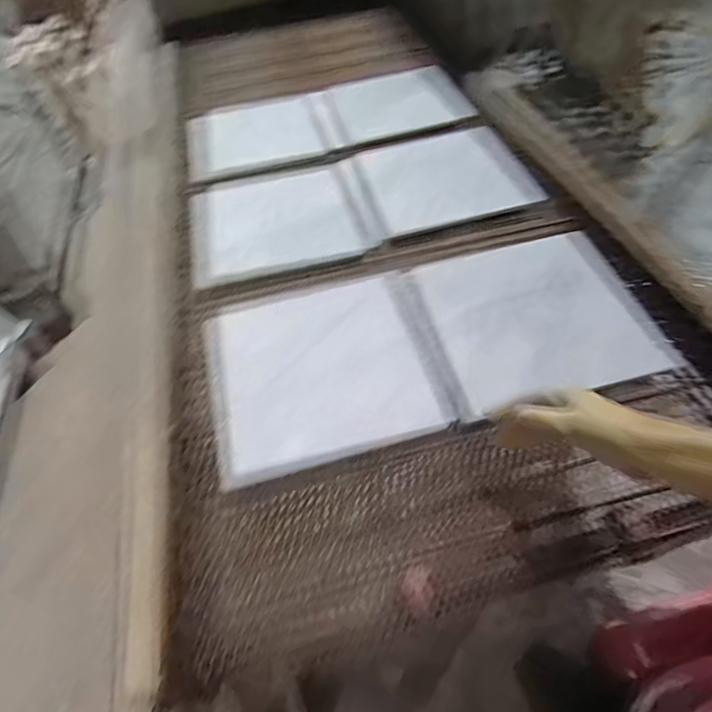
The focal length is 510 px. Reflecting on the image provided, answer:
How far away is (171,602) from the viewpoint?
0.554 metres

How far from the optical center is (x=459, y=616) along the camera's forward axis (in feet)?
1.846

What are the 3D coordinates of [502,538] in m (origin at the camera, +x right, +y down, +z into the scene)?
(0.169, 0.211, 0.584)

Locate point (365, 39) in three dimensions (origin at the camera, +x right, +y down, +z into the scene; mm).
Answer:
(28, -946, 1514)

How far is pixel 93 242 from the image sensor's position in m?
2.049

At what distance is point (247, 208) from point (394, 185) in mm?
320

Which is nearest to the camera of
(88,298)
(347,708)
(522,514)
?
(522,514)

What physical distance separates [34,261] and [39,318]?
0.645 ft

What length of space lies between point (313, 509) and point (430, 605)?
0.574 feet

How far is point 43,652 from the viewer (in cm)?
118.0

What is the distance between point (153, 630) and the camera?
21.02 inches

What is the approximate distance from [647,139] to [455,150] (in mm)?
1716

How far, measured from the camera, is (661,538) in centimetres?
58.0

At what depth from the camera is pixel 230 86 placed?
1.589 metres

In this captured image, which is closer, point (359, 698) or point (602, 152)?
point (359, 698)

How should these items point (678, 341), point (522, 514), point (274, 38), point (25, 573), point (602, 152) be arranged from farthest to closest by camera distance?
1. point (602, 152)
2. point (274, 38)
3. point (25, 573)
4. point (678, 341)
5. point (522, 514)

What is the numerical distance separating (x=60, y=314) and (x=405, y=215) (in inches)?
52.24

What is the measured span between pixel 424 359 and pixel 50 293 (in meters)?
1.518

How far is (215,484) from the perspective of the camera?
2.120ft

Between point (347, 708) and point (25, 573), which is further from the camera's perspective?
point (25, 573)

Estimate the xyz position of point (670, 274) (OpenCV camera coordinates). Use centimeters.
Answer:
(50.1, -12.9, 80.6)

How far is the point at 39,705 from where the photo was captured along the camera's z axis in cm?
112.6
